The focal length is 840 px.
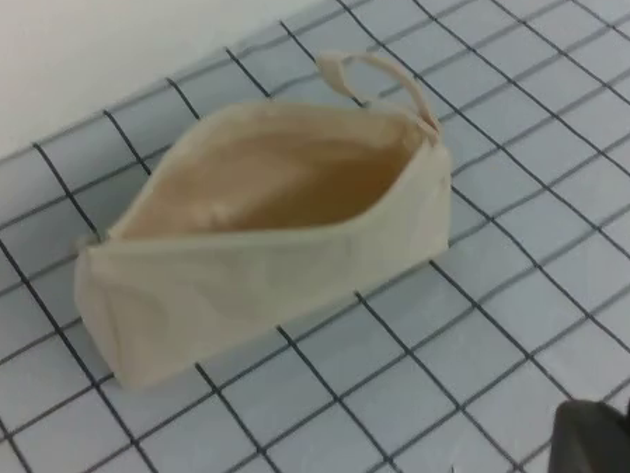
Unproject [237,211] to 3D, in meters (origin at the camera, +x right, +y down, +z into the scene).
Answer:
(-0.044, -0.014, 0.478)

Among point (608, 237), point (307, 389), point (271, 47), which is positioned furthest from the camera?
point (271, 47)

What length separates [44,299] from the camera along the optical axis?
467 mm

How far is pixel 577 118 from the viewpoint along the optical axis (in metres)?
0.58

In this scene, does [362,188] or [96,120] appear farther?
[96,120]

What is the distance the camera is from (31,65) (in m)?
0.49

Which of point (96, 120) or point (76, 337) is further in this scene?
point (96, 120)

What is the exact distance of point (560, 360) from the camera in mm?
461

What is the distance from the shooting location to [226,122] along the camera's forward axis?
42.5cm

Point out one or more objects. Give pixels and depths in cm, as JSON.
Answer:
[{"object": "case", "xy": [260, 268], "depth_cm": 39.0}]

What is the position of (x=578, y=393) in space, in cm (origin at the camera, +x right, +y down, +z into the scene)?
(13.7, 8.2, 44.9)

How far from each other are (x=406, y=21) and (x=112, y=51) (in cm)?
22.2

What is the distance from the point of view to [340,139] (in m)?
0.46

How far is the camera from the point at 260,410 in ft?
1.42

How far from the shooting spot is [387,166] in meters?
0.47

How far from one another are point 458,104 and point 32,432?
0.34 meters

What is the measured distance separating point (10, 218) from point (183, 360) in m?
0.15

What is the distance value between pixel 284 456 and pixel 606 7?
0.43 metres
